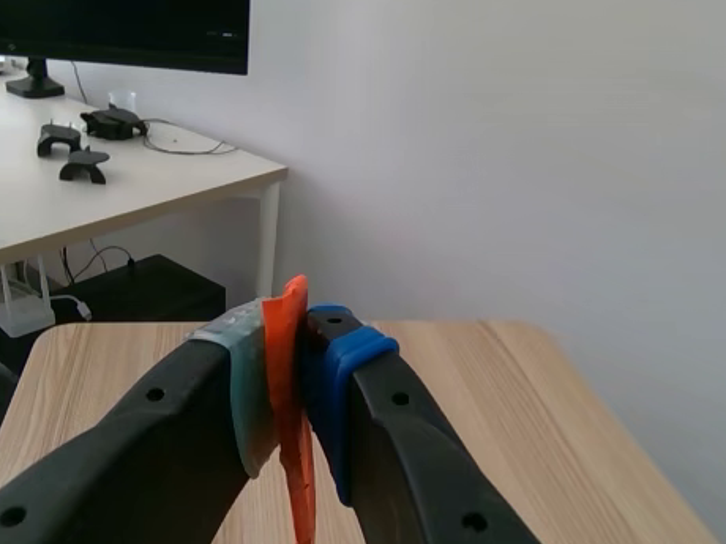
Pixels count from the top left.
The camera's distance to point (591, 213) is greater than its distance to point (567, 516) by 40cm.
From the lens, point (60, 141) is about 113cm away.
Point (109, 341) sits 66cm from the camera.
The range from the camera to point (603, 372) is 98cm.
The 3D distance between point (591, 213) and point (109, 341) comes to 68cm.
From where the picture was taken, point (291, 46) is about 117cm away.
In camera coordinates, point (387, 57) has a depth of 105cm.
